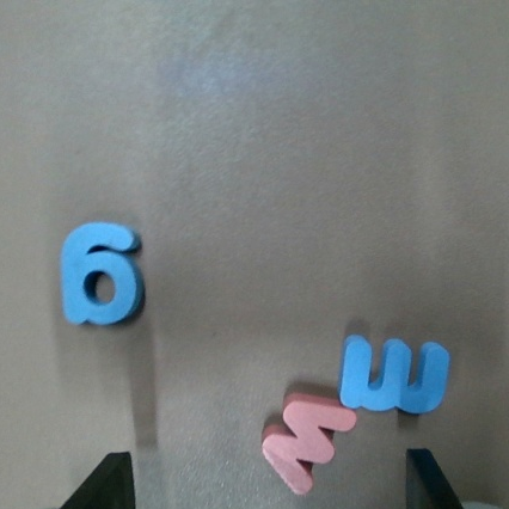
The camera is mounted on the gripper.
**For alignment with the blue letter at [92, 247], what lateral step should the arm take?**
Left: 5.6 cm

**Which vertical way does the arm shift, in its camera's picture, to aim straight at the blue letter at [92, 247]?**
Up

